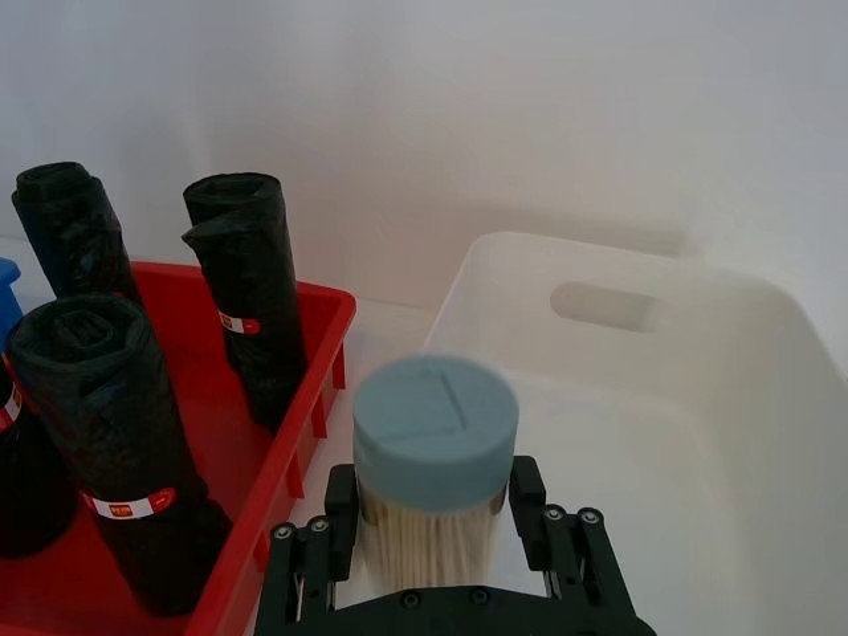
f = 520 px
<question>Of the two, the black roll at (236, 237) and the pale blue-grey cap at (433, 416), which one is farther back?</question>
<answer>black roll</answer>
